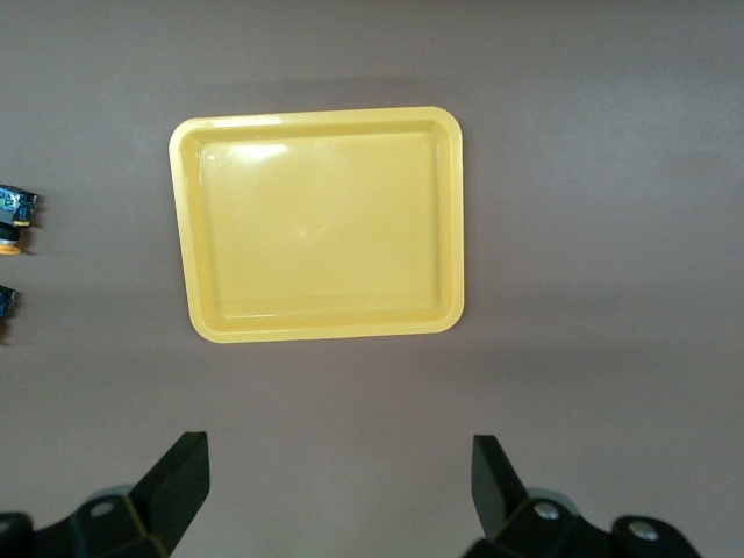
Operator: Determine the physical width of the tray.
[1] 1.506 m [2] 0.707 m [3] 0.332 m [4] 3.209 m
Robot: 3
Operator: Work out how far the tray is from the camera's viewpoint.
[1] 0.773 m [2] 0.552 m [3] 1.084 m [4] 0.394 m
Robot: 2
